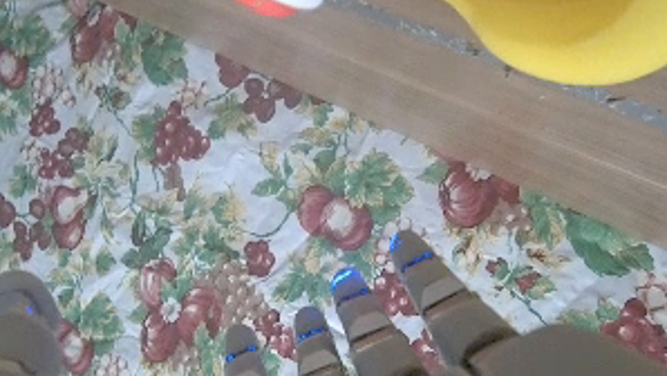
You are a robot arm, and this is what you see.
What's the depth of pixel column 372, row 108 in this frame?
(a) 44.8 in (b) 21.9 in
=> b
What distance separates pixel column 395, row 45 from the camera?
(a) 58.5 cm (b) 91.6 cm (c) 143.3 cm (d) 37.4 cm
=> d
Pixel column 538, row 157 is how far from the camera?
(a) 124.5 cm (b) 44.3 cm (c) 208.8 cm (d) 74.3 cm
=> b
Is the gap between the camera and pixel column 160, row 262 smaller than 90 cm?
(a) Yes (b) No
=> a
